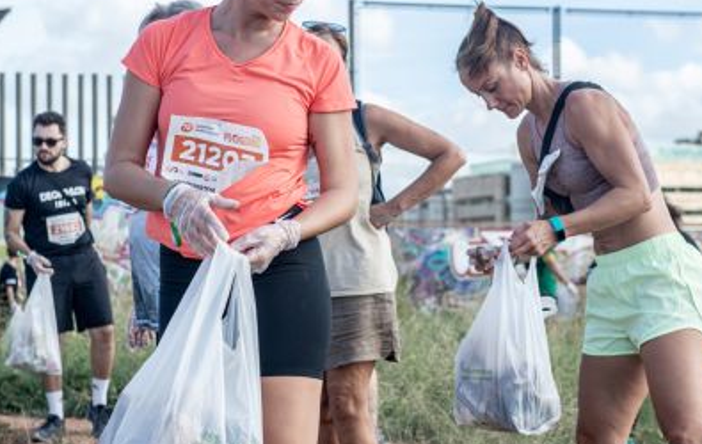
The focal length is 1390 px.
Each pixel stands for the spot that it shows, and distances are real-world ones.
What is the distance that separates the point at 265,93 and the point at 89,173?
5656 mm

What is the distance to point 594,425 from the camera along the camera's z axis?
4.46 m

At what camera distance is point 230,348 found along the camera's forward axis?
332 cm

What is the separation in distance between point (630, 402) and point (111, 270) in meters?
14.3

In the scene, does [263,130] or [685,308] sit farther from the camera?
[685,308]

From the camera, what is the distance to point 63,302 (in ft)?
27.7

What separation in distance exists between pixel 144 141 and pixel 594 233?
1.62 m

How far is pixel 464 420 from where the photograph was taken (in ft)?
16.2

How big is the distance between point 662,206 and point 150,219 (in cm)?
181

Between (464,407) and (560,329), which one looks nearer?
(464,407)

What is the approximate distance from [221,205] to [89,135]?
599 inches

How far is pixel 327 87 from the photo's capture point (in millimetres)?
3565

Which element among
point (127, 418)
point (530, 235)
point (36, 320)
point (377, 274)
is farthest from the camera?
point (36, 320)

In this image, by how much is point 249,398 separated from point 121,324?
9012 millimetres

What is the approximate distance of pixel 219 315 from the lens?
3266mm

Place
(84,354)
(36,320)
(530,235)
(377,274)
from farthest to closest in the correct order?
1. (84,354)
2. (36,320)
3. (377,274)
4. (530,235)

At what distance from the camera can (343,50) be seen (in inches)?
215

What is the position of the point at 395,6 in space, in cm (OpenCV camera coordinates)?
(53, -258, 1654)

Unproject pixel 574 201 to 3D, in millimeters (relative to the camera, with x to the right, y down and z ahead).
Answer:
(728, -67, 4544)

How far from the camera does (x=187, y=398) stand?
316 centimetres

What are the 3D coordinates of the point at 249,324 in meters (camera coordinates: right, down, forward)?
(-0.24, 0.24, 3.32)

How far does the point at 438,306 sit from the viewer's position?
15.7 meters

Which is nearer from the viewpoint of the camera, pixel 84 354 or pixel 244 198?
pixel 244 198
